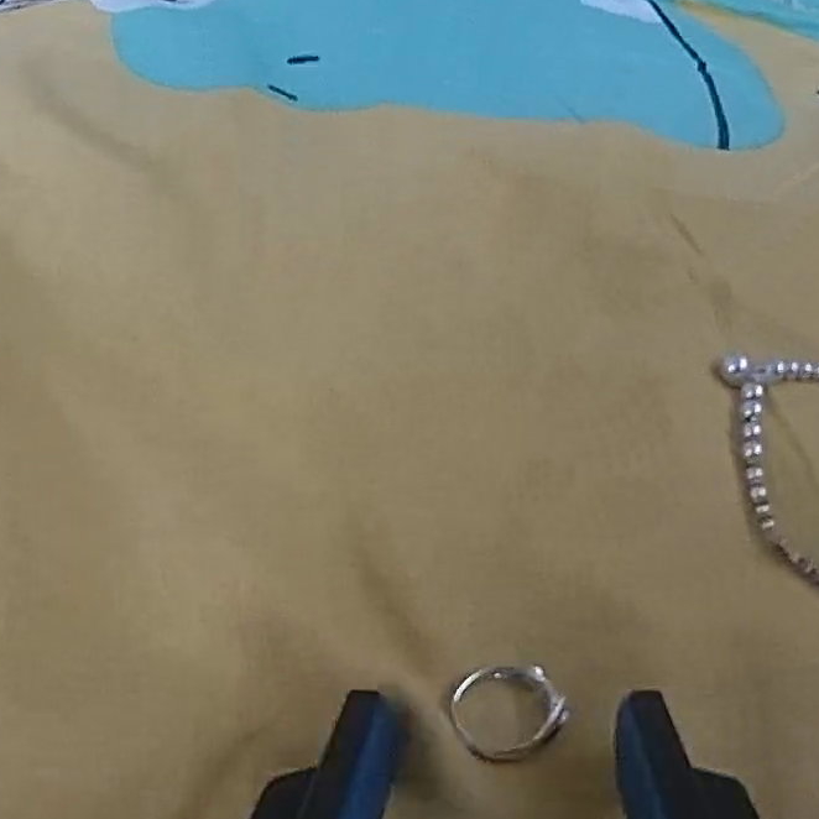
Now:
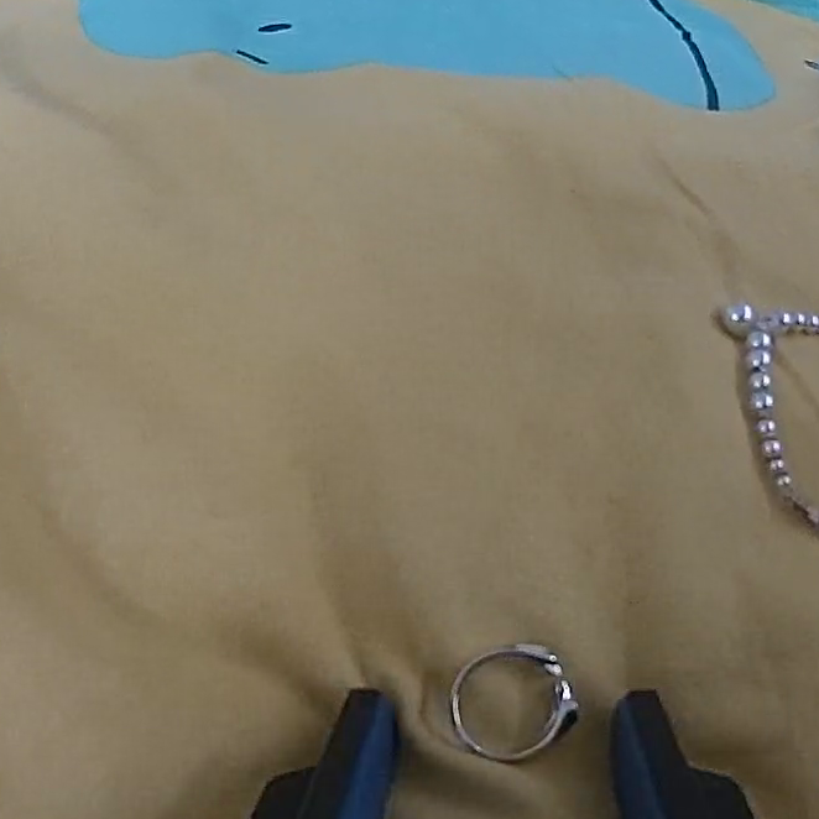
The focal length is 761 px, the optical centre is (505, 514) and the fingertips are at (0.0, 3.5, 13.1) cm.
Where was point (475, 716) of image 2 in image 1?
[473, 723]
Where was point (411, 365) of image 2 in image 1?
[425, 407]
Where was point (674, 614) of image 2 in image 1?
[658, 638]
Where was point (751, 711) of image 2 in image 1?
[725, 729]
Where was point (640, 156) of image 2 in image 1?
[646, 202]
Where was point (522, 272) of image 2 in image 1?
[531, 321]
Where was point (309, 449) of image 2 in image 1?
[331, 484]
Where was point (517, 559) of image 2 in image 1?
[517, 584]
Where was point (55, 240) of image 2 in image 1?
[99, 280]
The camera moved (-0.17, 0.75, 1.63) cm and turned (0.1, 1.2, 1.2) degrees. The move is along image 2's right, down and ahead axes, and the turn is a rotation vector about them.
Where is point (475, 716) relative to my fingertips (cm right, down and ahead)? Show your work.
Match in image 1: (473, 723)
Lens distortion: too large to triangulate
Depth: about 10.6 cm
Right of the camera = (x - centre x) * depth / focal length = (475 - 505) * 10.6 / 761 = -0.4 cm
Down from the camera = (y - centre y) * depth / focal length = (716 - 514) * 10.6 / 761 = 2.8 cm
Offset = (right, down, depth) - fingertips = (-0.4, 2.8, 10.6) - (0.0, 3.5, 13.1) = (-0.4, -0.7, -2.5) cm
Between the fingers? maybe
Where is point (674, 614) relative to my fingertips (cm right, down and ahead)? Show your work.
Match in image 1: (658, 638)
Lens distortion: small
With the camera's turn undone = (658, 638) rotated by (-0.1, -1.2, -1.2) degrees = (644, 636)
Parallax in x = 644 - 674 = -30 px
Pixels from centre = 644 - 505 = 139 px
Depth = (focal length * move right - pixels from centre * move ahead) / parallax = (761 * (-0.17) - 139 * 1.63) / (-30) = (-129.37 - 226.57) / (-30) = -355.94 / (-30) = 11.9 cm
Right of the camera = (x - centre x) * depth / focal length = (674 - 505) * 11.9 / 761 = 2.6 cm
Down from the camera = (y - centre y) * depth / focal length = (614 - 514) * 11.9 / 761 = 1.6 cm
Offset = (right, down, depth) - fingertips = (2.6, 1.6, 11.9) - (0.0, 3.5, 13.1) = (2.6, -1.9, -1.2) cm
Between the fingers? no
